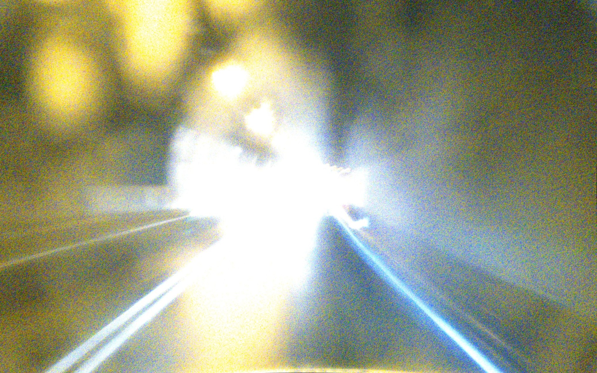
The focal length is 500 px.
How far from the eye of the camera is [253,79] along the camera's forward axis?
58.4 ft

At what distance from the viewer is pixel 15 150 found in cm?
1693

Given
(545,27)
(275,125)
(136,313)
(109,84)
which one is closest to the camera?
(136,313)

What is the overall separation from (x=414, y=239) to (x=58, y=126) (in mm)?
14399

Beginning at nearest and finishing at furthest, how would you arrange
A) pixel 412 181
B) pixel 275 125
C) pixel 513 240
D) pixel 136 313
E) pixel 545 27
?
pixel 136 313
pixel 545 27
pixel 513 240
pixel 412 181
pixel 275 125

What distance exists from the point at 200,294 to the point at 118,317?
1.46m

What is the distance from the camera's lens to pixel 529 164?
24.0ft

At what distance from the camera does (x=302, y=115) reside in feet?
88.5

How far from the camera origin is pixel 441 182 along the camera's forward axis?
38.6 ft

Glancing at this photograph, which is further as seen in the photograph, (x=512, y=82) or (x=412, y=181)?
(x=412, y=181)

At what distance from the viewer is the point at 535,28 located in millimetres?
6808

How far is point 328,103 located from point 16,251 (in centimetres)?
1513

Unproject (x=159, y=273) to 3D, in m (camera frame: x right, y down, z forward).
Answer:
(-2.26, 1.34, 7.85)

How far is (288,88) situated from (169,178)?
412 inches

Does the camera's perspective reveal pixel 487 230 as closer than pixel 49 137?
Yes

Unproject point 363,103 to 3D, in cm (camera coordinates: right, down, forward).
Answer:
(254, -324, 2121)

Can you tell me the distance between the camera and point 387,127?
1850 cm

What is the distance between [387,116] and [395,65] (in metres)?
3.92

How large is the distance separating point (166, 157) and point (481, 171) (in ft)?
66.6

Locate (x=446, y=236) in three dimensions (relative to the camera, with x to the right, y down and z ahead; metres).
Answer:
(3.09, 1.09, 10.85)

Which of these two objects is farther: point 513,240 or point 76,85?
point 76,85

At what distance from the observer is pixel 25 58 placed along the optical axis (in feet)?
49.3

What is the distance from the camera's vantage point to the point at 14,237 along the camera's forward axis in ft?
45.0
